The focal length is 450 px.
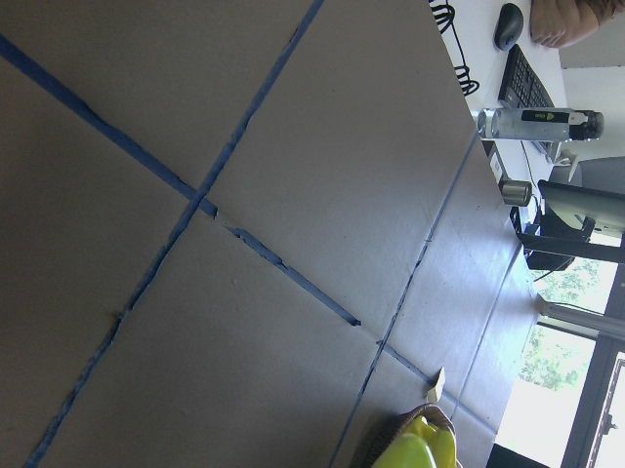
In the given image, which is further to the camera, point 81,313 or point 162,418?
point 162,418

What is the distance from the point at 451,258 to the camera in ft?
2.57

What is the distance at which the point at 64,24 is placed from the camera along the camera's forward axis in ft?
0.92

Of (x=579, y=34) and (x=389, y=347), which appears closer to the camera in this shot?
(x=389, y=347)

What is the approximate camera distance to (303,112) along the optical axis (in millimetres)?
449

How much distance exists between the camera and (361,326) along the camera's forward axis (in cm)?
60.3

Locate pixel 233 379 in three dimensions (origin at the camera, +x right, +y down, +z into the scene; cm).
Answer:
(-7.7, 14.0, 44.2)

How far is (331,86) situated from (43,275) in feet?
1.05

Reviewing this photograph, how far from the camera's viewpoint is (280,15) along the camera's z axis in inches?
15.98

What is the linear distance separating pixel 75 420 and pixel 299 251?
0.25 metres

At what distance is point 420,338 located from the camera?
74.6 cm

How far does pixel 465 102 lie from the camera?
0.71 m

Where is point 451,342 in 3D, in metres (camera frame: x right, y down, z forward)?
(0.260, 0.199, 0.852)

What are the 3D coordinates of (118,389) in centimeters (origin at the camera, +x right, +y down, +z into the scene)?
(-15.0, 11.8, 35.0)

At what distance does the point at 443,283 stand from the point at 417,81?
34.7 cm

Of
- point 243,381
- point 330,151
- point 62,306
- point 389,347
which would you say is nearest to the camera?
point 62,306

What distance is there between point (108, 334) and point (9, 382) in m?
0.07

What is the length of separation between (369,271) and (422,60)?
0.29 meters

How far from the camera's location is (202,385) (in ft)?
1.36

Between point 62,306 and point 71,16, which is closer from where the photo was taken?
point 71,16

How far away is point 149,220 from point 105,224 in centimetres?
3.3

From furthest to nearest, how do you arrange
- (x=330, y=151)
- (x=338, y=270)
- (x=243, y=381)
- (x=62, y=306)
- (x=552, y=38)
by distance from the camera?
1. (x=552, y=38)
2. (x=338, y=270)
3. (x=330, y=151)
4. (x=243, y=381)
5. (x=62, y=306)

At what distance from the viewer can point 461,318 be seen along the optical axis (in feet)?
2.85
